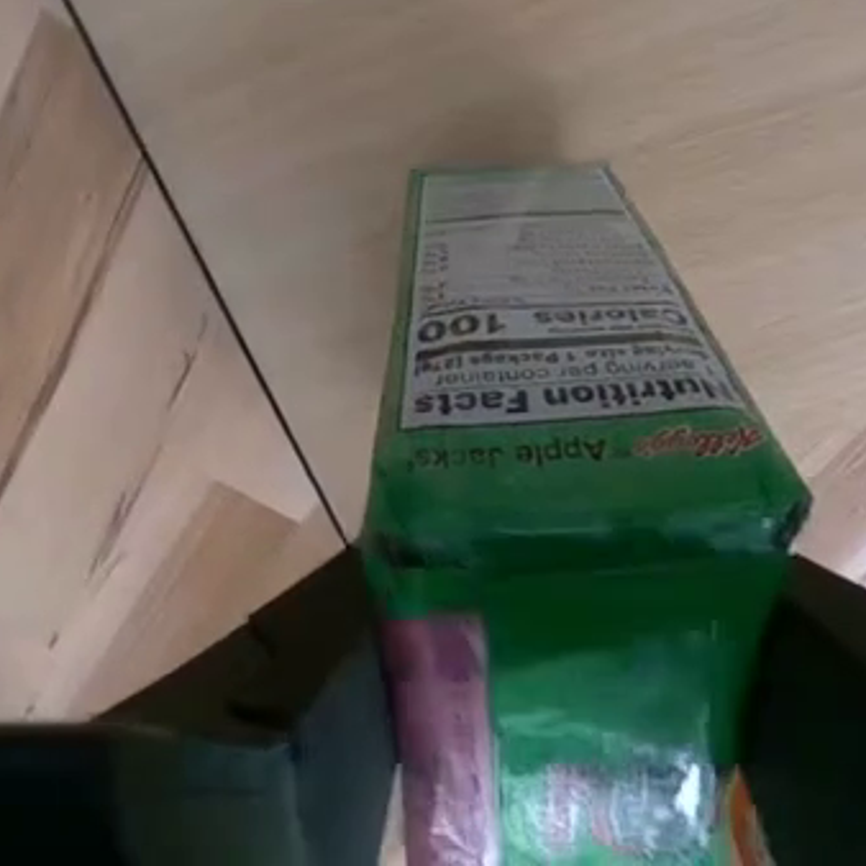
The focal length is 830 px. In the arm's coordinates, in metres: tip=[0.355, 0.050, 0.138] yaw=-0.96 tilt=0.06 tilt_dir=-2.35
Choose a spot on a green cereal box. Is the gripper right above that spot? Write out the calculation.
Green cereal box: pixel (575, 434)
Where the gripper would land: (567, 547)
Error right in the image: about -0.002 m
Error up in the image: about 0.026 m
Image right, in the arm's axes = (cos(yaw), sin(yaw)) = (cos(-0.96), sin(-0.96)) = (0.574, -0.819)
Image up, in the arm's axes = (-sin(yaw), cos(yaw)) = (0.819, 0.574)
Move = error right * image right + error up * image up = -0.002 * (0.574, -0.819) + 0.026 * (0.819, 0.574) = (0.020, 0.017) m
Target = tip + move = (0.355, 0.050) + (0.020, 0.017) = (0.375, 0.067) m
Distance to move = sqrt(0.020^2 + 0.017^2) = 0.026 m
Lined up (within 0.02 m)? 0.026 >= 0.02, so no
